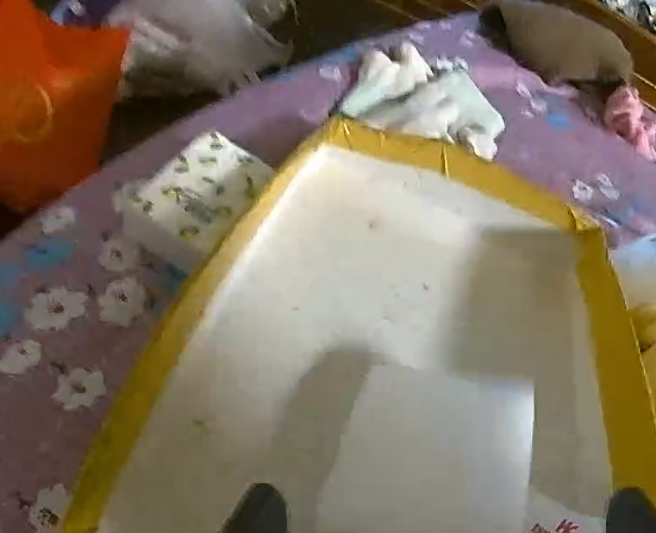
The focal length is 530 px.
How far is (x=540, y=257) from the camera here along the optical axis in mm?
319

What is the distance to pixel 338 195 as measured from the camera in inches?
12.14

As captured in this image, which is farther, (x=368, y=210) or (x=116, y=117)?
(x=116, y=117)

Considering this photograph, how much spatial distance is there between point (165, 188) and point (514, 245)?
0.693 feet

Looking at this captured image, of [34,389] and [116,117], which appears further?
[116,117]

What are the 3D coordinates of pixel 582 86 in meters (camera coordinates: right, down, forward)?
(0.332, -0.263, 0.646)

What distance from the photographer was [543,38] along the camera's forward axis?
0.600 meters

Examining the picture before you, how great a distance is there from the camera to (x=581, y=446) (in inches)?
8.42

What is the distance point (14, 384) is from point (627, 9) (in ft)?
4.533

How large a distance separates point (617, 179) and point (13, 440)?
0.521 m

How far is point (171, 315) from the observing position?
0.167m

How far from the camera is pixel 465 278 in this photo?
29.0 cm

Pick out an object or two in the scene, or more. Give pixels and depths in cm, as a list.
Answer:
- tissue pack (193, 197): 24.2 cm
- white foam block (430, 465): 17.1 cm
- yellow-rimmed tray (633, 353): 22.2 cm
- brown cushion (559, 47): 60.6 cm

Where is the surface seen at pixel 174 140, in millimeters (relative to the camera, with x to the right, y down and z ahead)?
(-94, -78, 307)

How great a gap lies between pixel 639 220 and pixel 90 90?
68.9 cm

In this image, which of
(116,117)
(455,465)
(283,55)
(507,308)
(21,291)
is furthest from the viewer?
(283,55)

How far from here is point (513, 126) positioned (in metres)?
0.472

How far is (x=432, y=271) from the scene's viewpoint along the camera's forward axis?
286 mm
